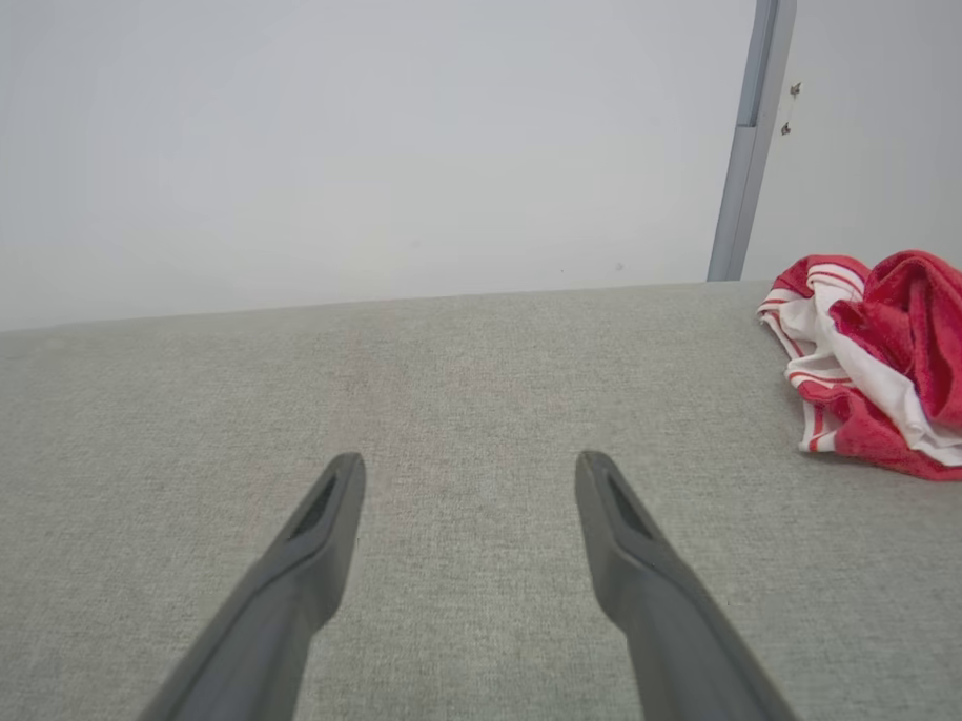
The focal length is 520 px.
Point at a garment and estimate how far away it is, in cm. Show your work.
Position in the image: (943, 369)
Endpoints: (939, 480), (952, 267)
Apparent size = √((952 - 939)² + (480 - 267)²) = 213 px
Real size ≈ 9.5 cm
Distance = focal length × real size / apparent size = 520 × 9.5 / 213 = 23.2 cm
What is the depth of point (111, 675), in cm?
17.9
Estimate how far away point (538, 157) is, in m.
0.537
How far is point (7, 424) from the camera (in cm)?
30.6
